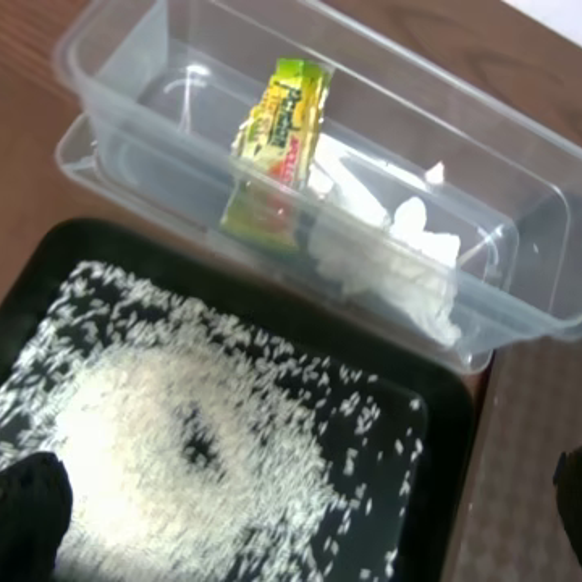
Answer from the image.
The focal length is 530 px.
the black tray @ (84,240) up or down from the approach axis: Down
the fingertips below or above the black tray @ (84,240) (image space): Below
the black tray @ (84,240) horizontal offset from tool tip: Left 13 centimeters
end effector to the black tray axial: 22 centimeters
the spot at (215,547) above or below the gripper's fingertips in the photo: Below
